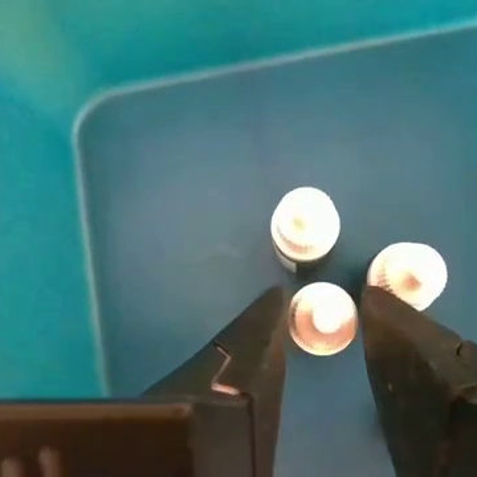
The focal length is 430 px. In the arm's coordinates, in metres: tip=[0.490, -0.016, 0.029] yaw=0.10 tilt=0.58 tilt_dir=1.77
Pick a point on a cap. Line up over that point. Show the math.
Cap: pixel (323, 319)
Spot straight below the gripper: (332, 311)
Error right in the picture: about -0.002 m
Error up in the picture: about -0.003 m
Picture right, in the arm's axes = (cos(yaw), sin(yaw)) = (cos(0.10), sin(0.10)) = (0.995, 0.100)
Picture up, in the arm's axes = (-sin(yaw), cos(yaw)) = (-0.100, 0.995)
Move = error right * picture right + error up * picture up = -0.002 * (0.995, 0.100) + (-0.003) * (-0.100, 0.995) = (-0.002, -0.003) m
New position = tip + move = (0.490, -0.016) + (-0.002, -0.003) = (0.488, -0.019) m
Distance to move = sqrt((-0.002)^2 + (-0.003)^2) = 0.004 m
Lined up already (within 0.02 m)? 0.004 < 0.02, so yes
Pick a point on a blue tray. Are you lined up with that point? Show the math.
Blue tray: pixel (1, 199)
Spot straight below the gripper: (332, 311)
Error right in the picture: about -0.086 m
Error up in the picture: about 0.028 m
Picture right, in the arm's axes = (cos(yaw), sin(yaw)) = (cos(0.10), sin(0.10)) = (0.995, 0.100)
Picture up, in the arm's axes = (-sin(yaw), cos(yaw)) = (-0.100, 0.995)
Move = error right * picture right + error up * picture up = -0.086 * (0.995, 0.100) + 0.028 * (-0.100, 0.995) = (-0.088, 0.019) m
New position = tip + move = (0.490, -0.016) + (-0.088, 0.019) = (0.402, 0.003) m
Distance to move = sqrt((-0.088)^2 + 0.019^2) = 0.090 m
Lined up (within 0.02 m)? 0.090 >= 0.02, so no
